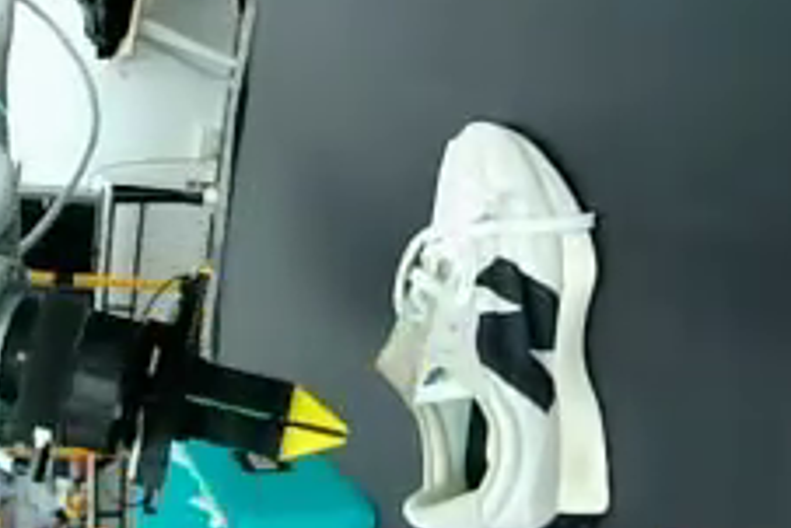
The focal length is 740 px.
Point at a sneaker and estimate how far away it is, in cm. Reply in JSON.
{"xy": [484, 365], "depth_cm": 43.4}
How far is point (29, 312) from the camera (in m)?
0.36
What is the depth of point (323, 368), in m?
0.82
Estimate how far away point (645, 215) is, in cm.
43.6
